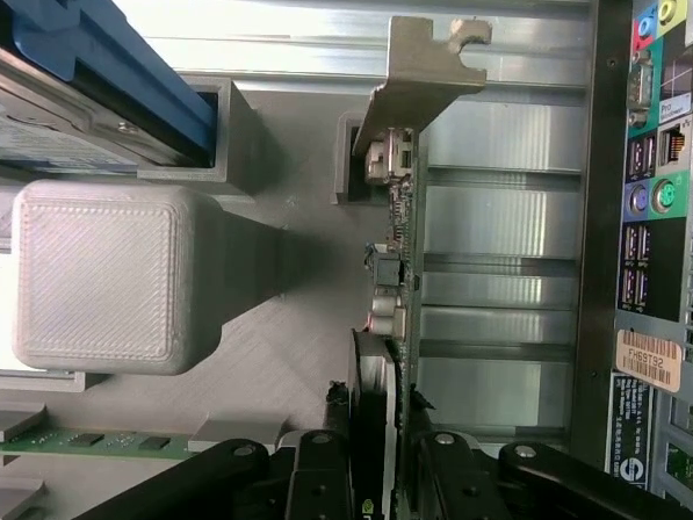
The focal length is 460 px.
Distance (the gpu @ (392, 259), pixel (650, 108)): 12.7 cm
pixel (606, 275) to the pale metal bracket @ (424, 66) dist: 15.0 cm
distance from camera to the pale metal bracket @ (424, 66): 8.5 cm
